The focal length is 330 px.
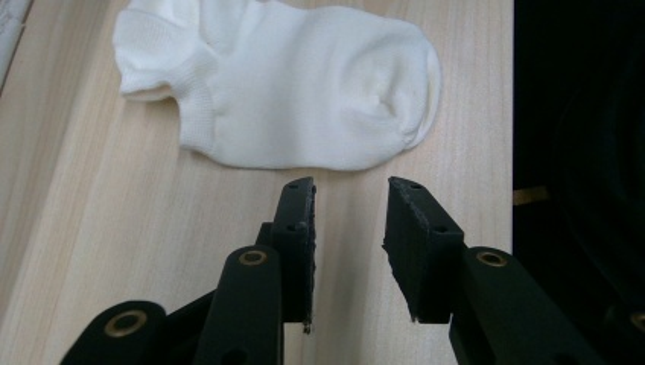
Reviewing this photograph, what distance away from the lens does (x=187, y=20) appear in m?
0.165

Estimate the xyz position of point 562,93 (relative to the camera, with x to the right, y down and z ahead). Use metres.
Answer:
(0.178, -0.065, 0.241)

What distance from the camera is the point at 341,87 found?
15.6cm

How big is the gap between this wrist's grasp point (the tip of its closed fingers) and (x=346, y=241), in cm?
3.5

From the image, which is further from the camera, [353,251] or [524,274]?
[353,251]

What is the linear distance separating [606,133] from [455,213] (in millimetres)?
145

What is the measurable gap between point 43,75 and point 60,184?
2.26 inches

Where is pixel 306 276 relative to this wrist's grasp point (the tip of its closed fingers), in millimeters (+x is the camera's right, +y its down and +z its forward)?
(-14, 15, -35)

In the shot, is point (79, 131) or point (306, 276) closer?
point (306, 276)

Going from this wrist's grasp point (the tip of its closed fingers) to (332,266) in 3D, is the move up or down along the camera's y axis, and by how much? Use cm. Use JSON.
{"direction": "down", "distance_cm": 2.9}

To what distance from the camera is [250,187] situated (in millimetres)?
147

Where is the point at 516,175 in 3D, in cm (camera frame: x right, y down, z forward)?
(14.9, -0.5, 25.0)

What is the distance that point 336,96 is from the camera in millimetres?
155

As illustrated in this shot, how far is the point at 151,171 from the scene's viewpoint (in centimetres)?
15.0

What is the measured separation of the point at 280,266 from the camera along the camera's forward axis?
0.227 ft

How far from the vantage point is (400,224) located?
0.090 meters

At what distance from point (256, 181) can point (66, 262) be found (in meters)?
0.089

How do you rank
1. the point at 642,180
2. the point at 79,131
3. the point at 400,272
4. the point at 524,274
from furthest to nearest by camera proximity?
the point at 642,180, the point at 79,131, the point at 400,272, the point at 524,274

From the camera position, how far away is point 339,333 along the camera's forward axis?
0.134 meters

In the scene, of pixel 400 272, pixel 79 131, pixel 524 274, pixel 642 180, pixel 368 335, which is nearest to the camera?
pixel 524 274

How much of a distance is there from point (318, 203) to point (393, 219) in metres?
0.054

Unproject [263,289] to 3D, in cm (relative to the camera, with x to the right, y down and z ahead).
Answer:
(-1.1, 2.0, 6.1)

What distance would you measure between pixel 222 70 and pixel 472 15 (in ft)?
0.415

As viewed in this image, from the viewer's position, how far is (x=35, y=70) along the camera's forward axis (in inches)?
6.32

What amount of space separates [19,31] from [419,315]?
221 millimetres

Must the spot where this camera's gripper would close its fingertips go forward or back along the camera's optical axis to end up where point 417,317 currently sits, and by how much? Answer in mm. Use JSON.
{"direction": "back", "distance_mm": 34}

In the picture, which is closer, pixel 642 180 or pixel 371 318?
pixel 371 318
